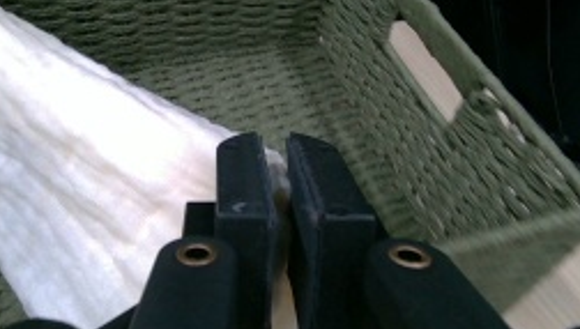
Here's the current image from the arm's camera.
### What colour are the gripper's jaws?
Black

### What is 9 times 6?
54

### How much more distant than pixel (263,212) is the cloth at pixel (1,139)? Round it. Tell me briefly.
2in behind.

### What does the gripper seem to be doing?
It seems to be picking up or placing a white cloth in a woven basket.

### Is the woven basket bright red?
No, the woven basket is a muted green.

